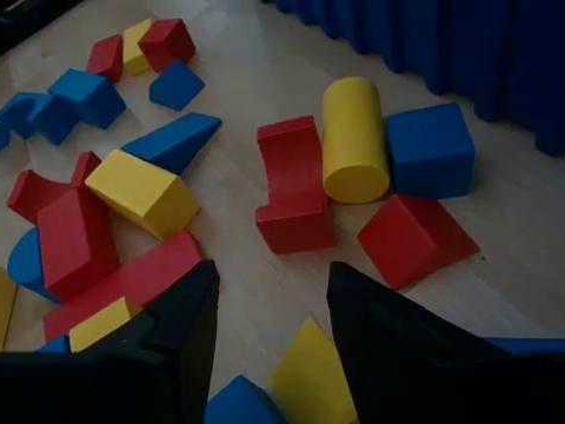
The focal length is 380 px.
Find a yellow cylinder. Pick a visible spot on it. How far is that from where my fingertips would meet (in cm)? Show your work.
Where the fingertips would meet: pixel (269, 277), depth: about 10.9 cm
Yellow cylinder: pixel (353, 134), depth: about 17.4 cm
Ahead = object depth - fingertip depth = 17.4 - 10.9 = 6.5 cm
Right of the fingertips: about 4.5 cm
Down from the fingertips: about -5.4 cm
Straight-line distance = sqrt(ahead^2 + right^2 + down^2) = sqrt(6.5^2 + 4.5^2 + (-5.4)^2) = 9.6 cm
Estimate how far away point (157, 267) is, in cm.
19.1
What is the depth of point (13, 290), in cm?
23.6
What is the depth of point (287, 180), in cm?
19.4
